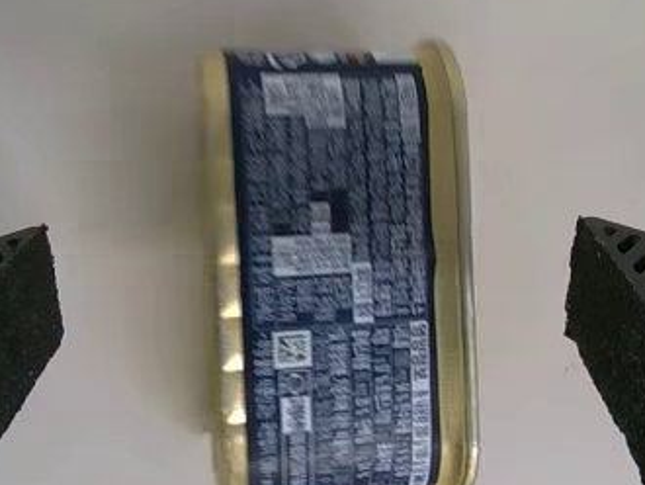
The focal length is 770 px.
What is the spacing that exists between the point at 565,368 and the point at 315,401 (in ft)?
0.345

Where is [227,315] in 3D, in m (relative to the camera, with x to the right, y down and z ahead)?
(-0.017, 0.013, 0.138)

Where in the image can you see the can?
(331, 284)

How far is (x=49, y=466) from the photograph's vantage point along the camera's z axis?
0.181 meters

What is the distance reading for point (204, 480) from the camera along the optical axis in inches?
7.52

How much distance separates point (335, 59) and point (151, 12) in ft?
0.206

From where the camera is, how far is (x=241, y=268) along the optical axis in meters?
0.137

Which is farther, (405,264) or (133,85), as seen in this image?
(133,85)

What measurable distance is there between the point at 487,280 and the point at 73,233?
0.108 metres

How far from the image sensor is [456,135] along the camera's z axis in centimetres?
14.5

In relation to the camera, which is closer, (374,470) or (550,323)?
(374,470)

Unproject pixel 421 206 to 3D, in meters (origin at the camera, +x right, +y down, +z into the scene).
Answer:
(0.019, -0.007, 0.143)

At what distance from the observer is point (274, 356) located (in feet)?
0.453

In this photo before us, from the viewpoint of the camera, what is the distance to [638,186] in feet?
0.726

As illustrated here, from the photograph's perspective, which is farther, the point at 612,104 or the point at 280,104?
the point at 612,104

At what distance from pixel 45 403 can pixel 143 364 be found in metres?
0.023

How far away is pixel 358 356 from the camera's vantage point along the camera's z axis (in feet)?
0.463

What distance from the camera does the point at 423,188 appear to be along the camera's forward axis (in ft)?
0.470
